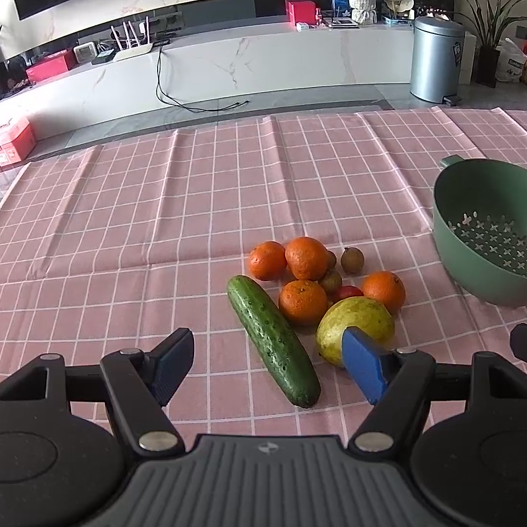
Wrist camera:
Going from the bottom of the image toward the top, which do you get to later: the cucumber or the green colander?
the green colander
Would pushing the larger orange at (x=308, y=257) to the left, as seen from the camera, move it toward the green colander?
no
If the green colander were shoved to the right across the picture, would it head toward the middle or the edge?
the edge
If rows were numbered upward starting from the bottom edge, which of the cucumber or the green colander would be in a lower-numbered row?
the cucumber
